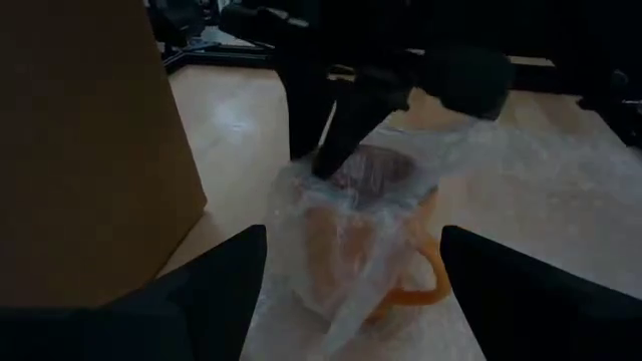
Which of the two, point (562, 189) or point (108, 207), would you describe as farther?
point (562, 189)

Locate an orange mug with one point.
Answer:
(396, 263)

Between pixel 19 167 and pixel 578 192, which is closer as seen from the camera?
pixel 19 167

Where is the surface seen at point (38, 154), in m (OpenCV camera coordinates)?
(-0.143, -0.014, 0.162)

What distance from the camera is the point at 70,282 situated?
189 mm

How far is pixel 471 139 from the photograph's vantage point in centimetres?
42.2

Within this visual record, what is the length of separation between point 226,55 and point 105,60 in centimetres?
49.1

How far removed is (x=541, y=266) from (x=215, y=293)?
0.239 ft

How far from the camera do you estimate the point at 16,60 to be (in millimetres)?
147

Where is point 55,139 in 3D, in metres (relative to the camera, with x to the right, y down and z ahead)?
(-0.141, -0.023, 0.169)

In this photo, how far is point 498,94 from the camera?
156 mm

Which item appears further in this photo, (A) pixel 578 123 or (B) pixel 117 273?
(A) pixel 578 123

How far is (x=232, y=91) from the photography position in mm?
550

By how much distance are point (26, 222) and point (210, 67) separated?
0.54m

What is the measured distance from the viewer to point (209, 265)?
75 mm

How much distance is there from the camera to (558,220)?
31.2 centimetres

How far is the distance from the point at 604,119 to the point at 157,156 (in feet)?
1.88

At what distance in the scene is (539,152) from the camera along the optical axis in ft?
1.31
